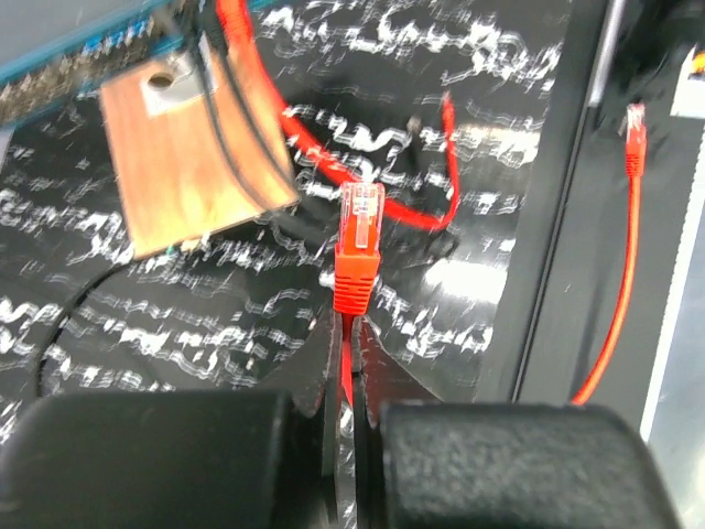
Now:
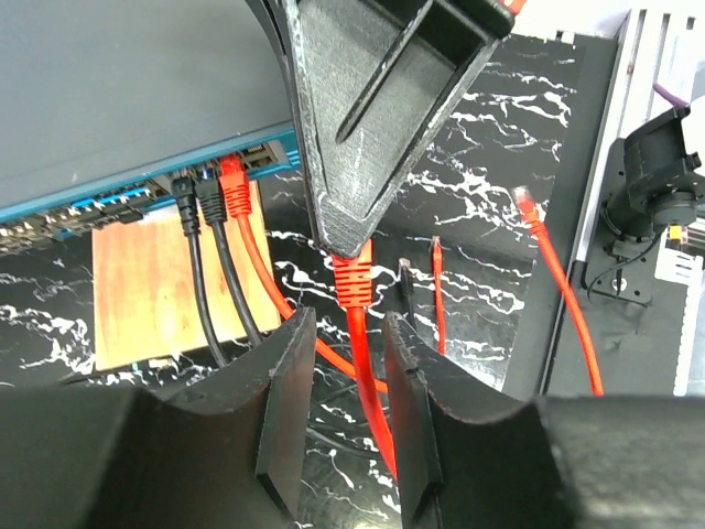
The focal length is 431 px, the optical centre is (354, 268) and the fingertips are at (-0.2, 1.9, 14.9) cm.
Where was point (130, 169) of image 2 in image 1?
[130, 1]
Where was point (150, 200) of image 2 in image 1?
[155, 38]
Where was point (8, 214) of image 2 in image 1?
[30, 59]
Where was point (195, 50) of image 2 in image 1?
out of view
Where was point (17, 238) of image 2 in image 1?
[40, 91]
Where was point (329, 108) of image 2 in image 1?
out of view
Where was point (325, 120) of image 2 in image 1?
out of view
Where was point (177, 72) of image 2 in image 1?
out of view
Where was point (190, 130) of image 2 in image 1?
out of view
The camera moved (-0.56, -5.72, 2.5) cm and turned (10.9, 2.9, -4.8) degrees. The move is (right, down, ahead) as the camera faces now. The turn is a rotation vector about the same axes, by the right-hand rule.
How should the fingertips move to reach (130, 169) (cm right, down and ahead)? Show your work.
Same point in image 1: (130, 1)
Lens distortion: small
With the camera's turn undone = (130, 1) rotated by (-10.9, -2.9, 4.8) degrees = (143, 82)
Shift in y = 82 − 169 = -87 px
Pixels from centre = 82 − 268 = -186 px
Depth = (focal length × move down − pixels from centre × move ahead) ÷ shift = (431 × (-5.72) − (-186) × 2.5) ÷ (-87) = (-2465.32 − (-465)) ÷ (-87) = -2000.32 ÷ (-87) = 23.0 cm
Right of the camera ≈ -12.1 cm
Down from the camera ≈ -5.4 cm
From the fingertips = (right, down, depth) − fingertips = (-12.1, -5.4, 23.0) − (-0.2, 1.9, 14.9) = (-11.9, -7.3, 8.1) cm
Between the fingers? no
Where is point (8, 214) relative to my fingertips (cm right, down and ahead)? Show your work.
Same point in image 1: (30, 59)
Lens distortion: small
With the camera's turn undone = (30, 59) rotated by (-10.9, -2.9, 4.8) degrees = (36, 122)
Shift in y = 122 − 214 = -92 px
Pixels from centre = 122 − 268 = -146 px
Depth = (focal length × move down − pixels from centre × move ahead) ÷ shift = (431 × (-5.72) − (-146) × 2.5) ÷ (-92) = (-2465.32 − (-365)) ÷ (-92) = -2100.32 ÷ (-92) = 22.8 cm
Right of the camera ≈ -18.6 cm
Down from the camera ≈ -2.9 cm
From the fingertips = (right, down, depth) − fingertips = (-18.6, -2.9, 22.8) − (-0.2, 1.9, 14.9) = (-18.4, -4.8, 7.9) cm
Between the fingers? no
